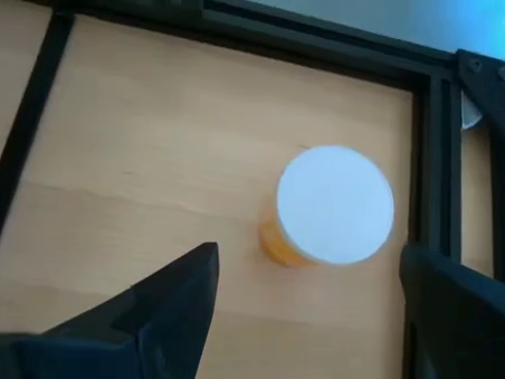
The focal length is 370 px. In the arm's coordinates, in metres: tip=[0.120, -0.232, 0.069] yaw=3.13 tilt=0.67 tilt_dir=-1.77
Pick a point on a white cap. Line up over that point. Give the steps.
White cap: pixel (335, 196)
Where the gripper would land: (271, 280)
Error right in the picture ≈ 0.014 m
Error up in the picture ≈ 0.026 m
Picture right, in the arm's axes = (cos(yaw), sin(yaw)) = (cos(3.13), sin(3.13)) = (-1.000, 0.012)
Picture up, in the arm's axes = (-sin(yaw), cos(yaw)) = (-0.012, -1.000)
Move = error right * picture right + error up * picture up = 0.014 * (-1.000, 0.012) + 0.026 * (-0.012, -1.000) = (-0.014, -0.026) m
Goal = tip + move = (0.120, -0.232) + (-0.014, -0.026) = (0.106, -0.258) m
Distance to move = sqrt((-0.014)^2 + (-0.026)^2) = 0.030 m
Lined up to begin with (within 0.02 m)? 0.030 >= 0.02, so no
